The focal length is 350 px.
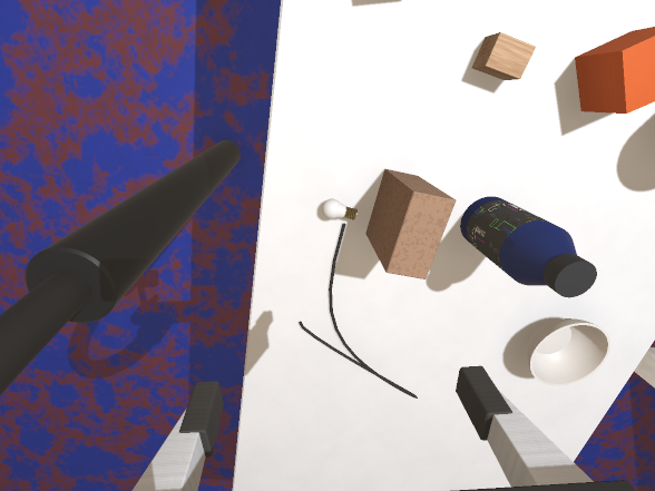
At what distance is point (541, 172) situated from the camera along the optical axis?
365mm

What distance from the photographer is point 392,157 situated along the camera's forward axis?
0.345 m

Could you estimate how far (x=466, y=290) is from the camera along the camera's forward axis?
413 mm

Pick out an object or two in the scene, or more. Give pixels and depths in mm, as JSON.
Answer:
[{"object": "bottle", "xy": [527, 246], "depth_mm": 285}, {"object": "block", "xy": [504, 57], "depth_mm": 296}, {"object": "box", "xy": [408, 223], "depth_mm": 274}, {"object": "bulb", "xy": [338, 209], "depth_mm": 341}, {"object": "bowl", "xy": [567, 351], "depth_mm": 453}]

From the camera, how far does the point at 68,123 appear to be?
1117 millimetres

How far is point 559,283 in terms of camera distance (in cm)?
26.2

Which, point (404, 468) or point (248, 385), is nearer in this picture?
point (248, 385)

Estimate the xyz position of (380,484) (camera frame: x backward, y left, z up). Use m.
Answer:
(-0.541, -0.081, -0.371)

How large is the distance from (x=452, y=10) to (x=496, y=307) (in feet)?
1.029

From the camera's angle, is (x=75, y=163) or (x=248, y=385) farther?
(x=75, y=163)

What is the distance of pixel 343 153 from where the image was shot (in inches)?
13.33

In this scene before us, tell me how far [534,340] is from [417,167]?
251mm

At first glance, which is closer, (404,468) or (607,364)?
(607,364)

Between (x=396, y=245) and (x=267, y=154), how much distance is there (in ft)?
0.494

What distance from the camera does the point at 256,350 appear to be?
0.421 meters

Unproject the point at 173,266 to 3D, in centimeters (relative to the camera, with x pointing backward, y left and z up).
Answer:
(-134.9, 61.2, -8.3)

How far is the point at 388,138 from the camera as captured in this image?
337 millimetres

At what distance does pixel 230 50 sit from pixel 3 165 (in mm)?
875
